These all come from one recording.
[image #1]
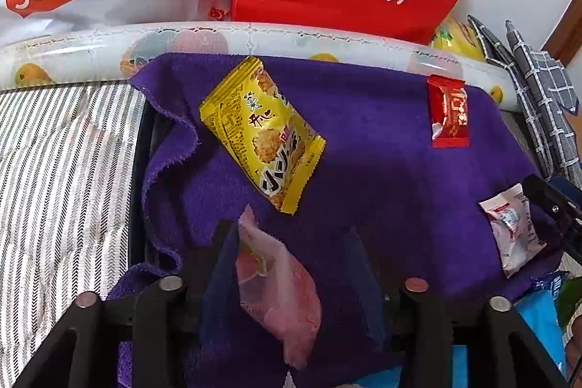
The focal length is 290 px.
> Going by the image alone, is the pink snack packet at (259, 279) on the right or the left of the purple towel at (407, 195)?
left
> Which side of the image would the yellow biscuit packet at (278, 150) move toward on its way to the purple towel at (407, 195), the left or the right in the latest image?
right
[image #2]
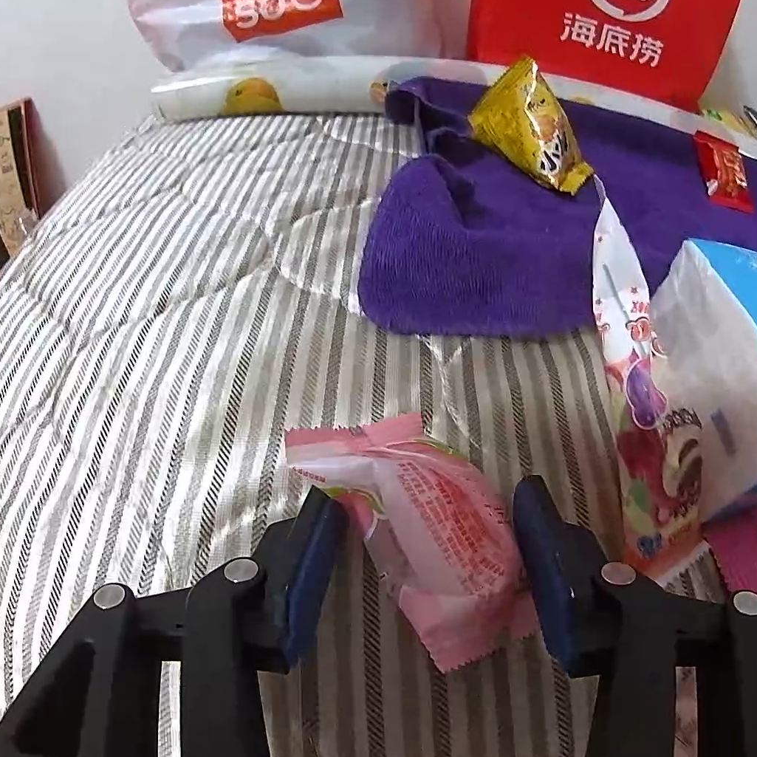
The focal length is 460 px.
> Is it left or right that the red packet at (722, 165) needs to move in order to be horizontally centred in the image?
left
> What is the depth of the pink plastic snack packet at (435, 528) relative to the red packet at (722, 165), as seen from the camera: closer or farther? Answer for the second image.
closer
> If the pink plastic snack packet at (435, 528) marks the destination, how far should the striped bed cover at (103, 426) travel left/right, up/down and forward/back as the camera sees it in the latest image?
11.3 centimetres right; 1.5 centimetres down; 3.1 centimetres back
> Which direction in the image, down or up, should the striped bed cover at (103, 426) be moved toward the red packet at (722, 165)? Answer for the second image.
up
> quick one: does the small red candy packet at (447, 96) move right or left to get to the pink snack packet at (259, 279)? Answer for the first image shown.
left
